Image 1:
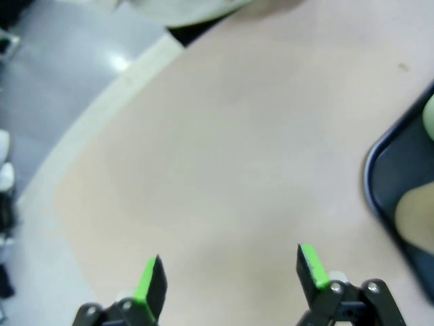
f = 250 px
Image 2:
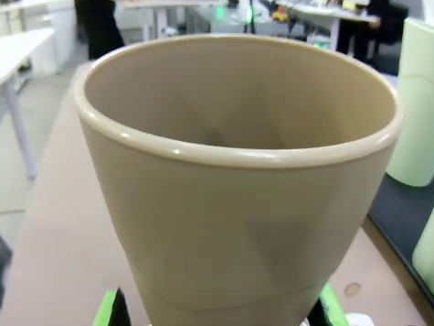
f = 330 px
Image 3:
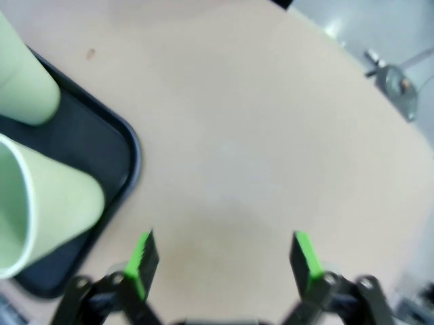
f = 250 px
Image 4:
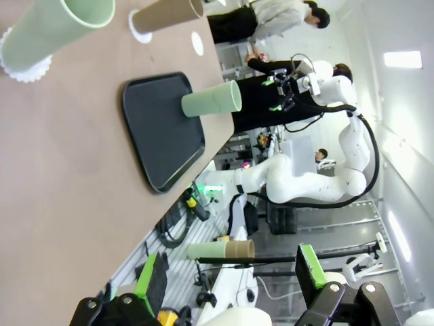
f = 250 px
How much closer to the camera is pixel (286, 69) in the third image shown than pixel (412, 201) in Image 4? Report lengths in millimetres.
2269 mm.

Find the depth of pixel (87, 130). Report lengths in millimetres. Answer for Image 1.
1536 mm.

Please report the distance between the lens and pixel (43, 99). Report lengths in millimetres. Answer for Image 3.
218 mm.

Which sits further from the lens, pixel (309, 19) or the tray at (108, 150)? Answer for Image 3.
Pixel (309, 19).

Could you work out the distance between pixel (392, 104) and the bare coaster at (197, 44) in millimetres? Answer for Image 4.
3424 mm.

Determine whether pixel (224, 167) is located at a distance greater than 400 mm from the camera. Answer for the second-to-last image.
No.

